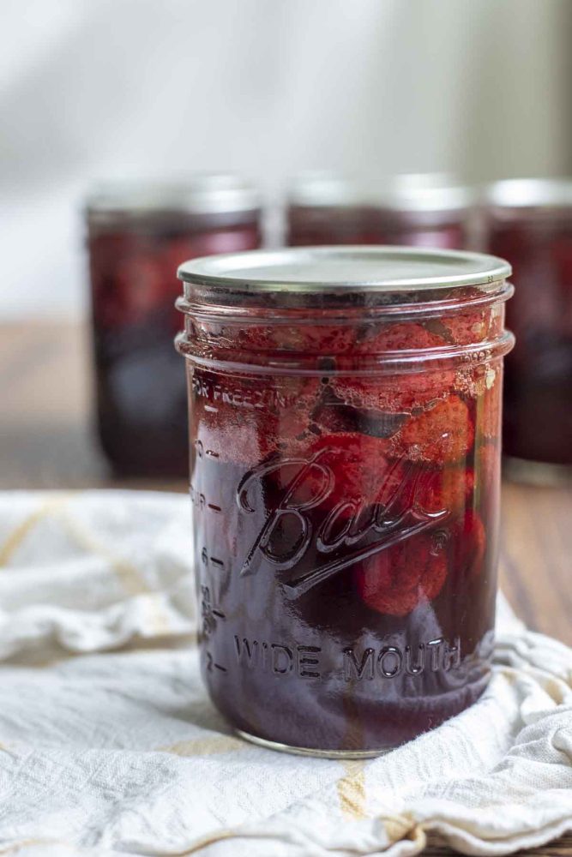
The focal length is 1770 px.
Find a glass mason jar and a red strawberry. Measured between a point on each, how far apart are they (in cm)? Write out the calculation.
Glass mason jar: at (346, 487), depth ≈ 43.3 cm
Red strawberry: at (402, 576), depth ≈ 44.1 cm
Difference in the image plane ≈ 2.7 cm
Depth difference = 44.1 − 43.3 = 0.8 cm
Distance = √(difference in the image plane² + depth difference²) = √(2.7² + 0.8²) = 2.8 cm
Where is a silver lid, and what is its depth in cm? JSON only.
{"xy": [344, 269], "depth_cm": 46.8}
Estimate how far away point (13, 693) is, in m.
0.50
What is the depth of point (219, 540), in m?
0.46
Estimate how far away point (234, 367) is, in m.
0.44
